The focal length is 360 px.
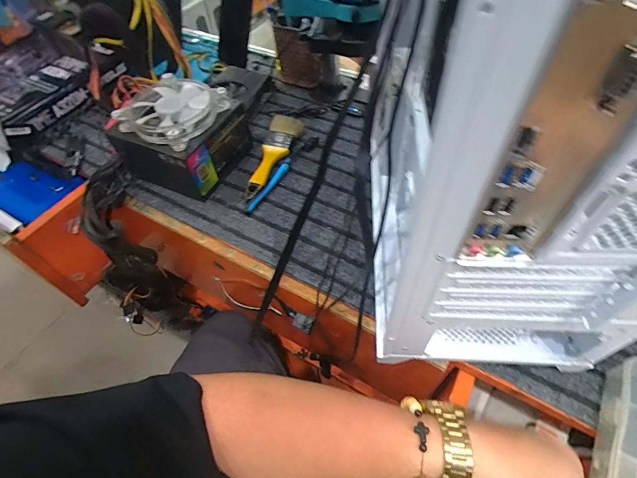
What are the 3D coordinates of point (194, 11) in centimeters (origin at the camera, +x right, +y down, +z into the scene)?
(-37.1, -68.1, 108.9)

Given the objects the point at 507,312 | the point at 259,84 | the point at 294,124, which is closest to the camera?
the point at 507,312

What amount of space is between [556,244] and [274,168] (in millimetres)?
440

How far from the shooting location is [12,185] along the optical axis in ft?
2.335

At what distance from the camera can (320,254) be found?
1.647 feet

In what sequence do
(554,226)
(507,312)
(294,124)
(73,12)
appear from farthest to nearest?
(73,12) → (294,124) → (507,312) → (554,226)

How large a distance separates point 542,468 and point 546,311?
0.117 metres

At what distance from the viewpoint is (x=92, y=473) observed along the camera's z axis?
0.263 metres

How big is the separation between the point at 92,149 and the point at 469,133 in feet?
2.253

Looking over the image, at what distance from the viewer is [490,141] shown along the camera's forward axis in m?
0.152

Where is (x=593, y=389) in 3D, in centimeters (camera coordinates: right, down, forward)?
(28.4, 15.6, 37.5)

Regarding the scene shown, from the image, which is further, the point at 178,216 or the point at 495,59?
the point at 178,216

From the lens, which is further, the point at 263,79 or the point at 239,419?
the point at 263,79

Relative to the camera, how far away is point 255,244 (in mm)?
502

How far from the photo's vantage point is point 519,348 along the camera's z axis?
37.8cm

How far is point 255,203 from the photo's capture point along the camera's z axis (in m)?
0.543

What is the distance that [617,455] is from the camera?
0.309m

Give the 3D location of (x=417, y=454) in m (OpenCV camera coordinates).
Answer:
(0.075, 0.163, 0.276)

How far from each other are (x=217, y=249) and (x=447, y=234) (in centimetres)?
37.2

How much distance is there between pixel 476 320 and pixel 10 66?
0.950 metres

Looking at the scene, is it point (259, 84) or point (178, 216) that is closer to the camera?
point (178, 216)

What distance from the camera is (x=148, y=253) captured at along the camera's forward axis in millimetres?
619

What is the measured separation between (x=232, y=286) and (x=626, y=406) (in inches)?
23.30
